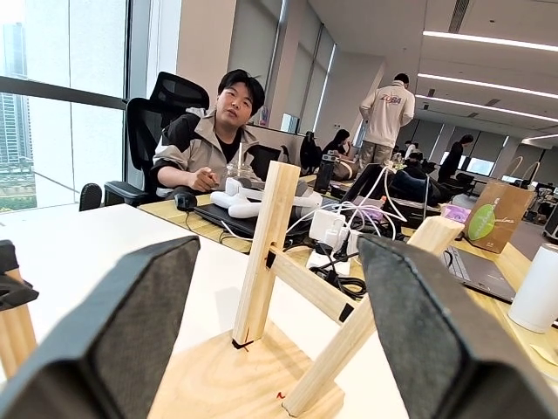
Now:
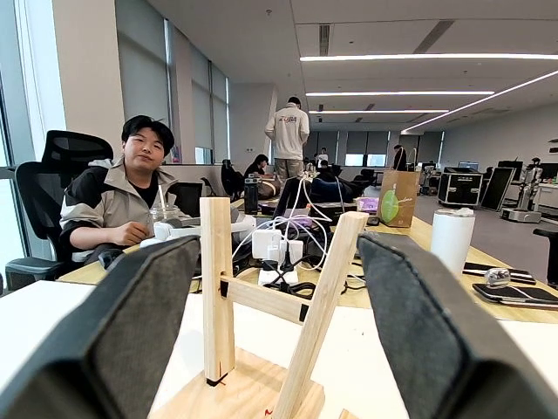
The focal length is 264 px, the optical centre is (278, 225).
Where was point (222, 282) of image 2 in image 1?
[270, 252]
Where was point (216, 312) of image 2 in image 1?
[257, 280]
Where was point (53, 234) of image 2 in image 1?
[146, 167]
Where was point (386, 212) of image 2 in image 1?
[475, 228]
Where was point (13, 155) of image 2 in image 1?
[129, 89]
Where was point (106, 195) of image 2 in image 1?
[194, 143]
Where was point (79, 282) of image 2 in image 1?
[154, 214]
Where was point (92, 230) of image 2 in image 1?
[177, 171]
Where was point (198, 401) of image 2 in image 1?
[219, 357]
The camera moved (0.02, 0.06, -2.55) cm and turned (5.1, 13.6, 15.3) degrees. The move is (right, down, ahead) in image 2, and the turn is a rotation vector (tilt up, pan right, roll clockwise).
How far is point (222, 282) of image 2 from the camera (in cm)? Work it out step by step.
Match in image 1: (270, 252)
Lens distortion: small
Without the rotation = (270, 252) rotated by (-5.1, -13.6, -15.3) degrees = (217, 287)
Parallax in x = 217 - 222 = -5 px, too small to triangulate
Estimated depth: about 30.7 cm
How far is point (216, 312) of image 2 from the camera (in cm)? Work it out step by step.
Match in image 1: (257, 280)
Lens distortion: small
Without the rotation = (257, 280) rotated by (-5.1, -13.6, -15.3) degrees = (211, 320)
Parallax in y = 320 - 312 = 8 px, too small to triangulate
Estimated depth: about 30.1 cm
